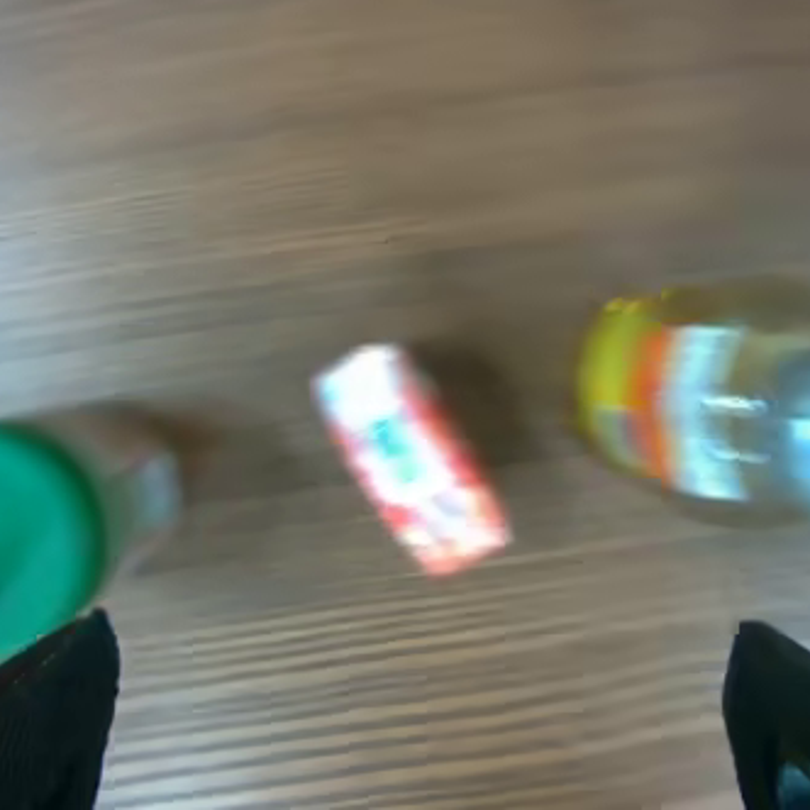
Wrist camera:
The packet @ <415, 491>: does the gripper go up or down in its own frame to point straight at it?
down
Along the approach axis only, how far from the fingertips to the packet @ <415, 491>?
0.137 meters
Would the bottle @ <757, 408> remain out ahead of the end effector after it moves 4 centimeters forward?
yes
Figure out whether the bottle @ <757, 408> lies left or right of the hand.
right
